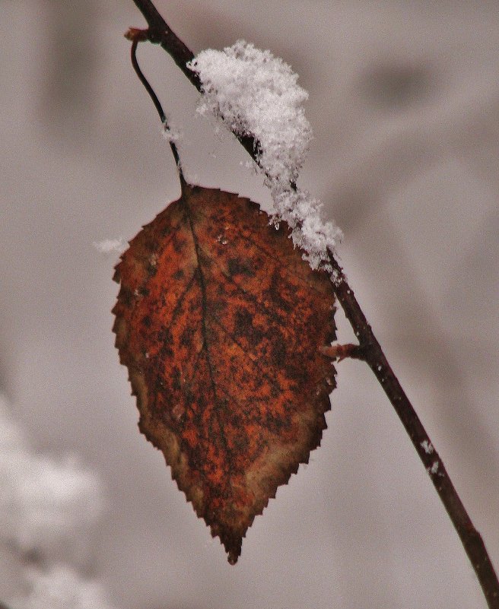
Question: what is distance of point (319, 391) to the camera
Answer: 4.2 in

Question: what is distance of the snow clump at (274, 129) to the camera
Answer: 4.2 in

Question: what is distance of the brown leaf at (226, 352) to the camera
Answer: 4.3 in

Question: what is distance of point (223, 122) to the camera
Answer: 4.2 in

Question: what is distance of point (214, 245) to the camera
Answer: 4.4 in

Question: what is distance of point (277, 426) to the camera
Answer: 4.3 in

